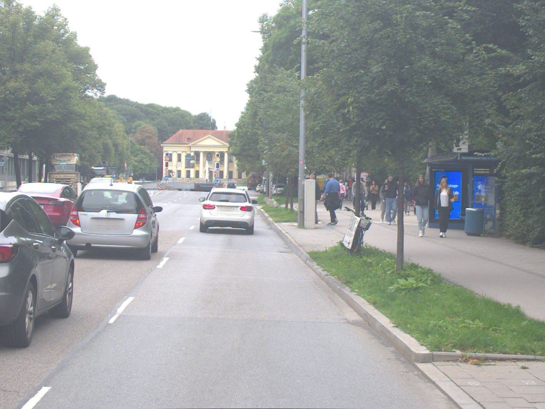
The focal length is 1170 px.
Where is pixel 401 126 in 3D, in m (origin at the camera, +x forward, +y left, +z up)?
(18.52, -2.05, 1.22)

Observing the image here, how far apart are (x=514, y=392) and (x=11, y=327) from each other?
4.16 m

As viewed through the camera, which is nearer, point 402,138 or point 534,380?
point 534,380

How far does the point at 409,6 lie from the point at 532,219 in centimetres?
1324

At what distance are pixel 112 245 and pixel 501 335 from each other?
12822 millimetres

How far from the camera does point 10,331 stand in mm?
9880

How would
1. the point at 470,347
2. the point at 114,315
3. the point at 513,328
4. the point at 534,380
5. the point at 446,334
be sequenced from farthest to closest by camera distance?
the point at 114,315 → the point at 513,328 → the point at 446,334 → the point at 470,347 → the point at 534,380

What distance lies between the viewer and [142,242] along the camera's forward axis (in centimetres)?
2322

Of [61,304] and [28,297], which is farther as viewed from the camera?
[61,304]

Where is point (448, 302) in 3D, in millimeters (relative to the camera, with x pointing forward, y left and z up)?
(15320, -2303, -1272)

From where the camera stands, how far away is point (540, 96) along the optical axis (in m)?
32.1

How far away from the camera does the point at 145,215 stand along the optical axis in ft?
76.0

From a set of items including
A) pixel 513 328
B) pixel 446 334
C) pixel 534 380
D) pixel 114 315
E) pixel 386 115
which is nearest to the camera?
pixel 534 380

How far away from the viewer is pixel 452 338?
11.3m

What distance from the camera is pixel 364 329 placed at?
13.3 m

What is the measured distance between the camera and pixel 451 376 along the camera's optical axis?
32.4ft

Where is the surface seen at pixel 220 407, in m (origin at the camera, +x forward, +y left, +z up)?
(8.23, 0.37, -1.42)

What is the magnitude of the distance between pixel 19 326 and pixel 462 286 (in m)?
8.68

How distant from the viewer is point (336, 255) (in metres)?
25.0

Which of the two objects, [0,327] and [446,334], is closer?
[0,327]

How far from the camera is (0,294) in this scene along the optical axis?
9786 mm

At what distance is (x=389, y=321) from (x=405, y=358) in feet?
7.50

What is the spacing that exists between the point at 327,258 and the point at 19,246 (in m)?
14.9
